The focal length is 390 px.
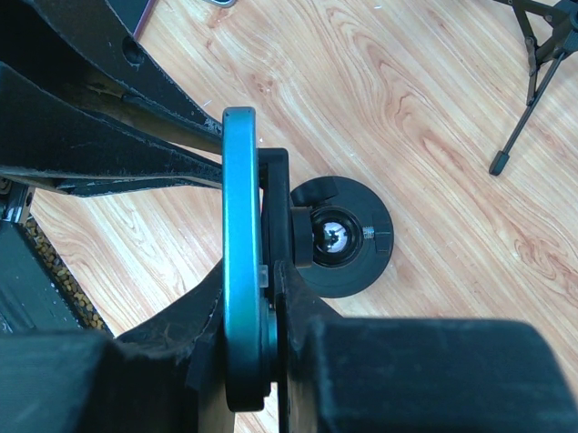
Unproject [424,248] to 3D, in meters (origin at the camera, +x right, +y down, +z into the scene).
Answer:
(0.125, 0.030, 0.365)

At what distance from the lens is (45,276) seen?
1.290 ft

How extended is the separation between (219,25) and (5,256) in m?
0.329

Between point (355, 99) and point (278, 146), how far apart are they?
8.7cm

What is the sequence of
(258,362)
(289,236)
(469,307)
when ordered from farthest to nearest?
(469,307), (289,236), (258,362)

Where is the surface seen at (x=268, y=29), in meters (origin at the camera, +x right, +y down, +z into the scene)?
(-0.021, -0.190, 0.393)

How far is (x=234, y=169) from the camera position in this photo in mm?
82

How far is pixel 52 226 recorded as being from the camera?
396 mm

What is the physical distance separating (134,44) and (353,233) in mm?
219

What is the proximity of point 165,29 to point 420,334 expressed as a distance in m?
0.445

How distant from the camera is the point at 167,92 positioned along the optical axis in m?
0.129

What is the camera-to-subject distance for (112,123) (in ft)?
0.375

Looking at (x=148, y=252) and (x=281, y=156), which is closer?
(x=281, y=156)

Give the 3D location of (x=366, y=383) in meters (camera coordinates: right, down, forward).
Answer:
(0.006, 0.013, 0.031)

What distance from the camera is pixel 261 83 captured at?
0.389 m

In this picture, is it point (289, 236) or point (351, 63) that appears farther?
point (351, 63)

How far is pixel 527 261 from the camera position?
357 millimetres

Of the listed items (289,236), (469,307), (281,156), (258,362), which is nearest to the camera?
(258,362)

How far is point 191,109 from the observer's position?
14.0 centimetres

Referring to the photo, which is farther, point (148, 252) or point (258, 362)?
point (148, 252)

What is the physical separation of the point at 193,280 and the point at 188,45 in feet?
0.792

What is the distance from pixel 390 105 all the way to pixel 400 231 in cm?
12.1

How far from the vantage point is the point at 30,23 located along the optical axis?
8.6cm
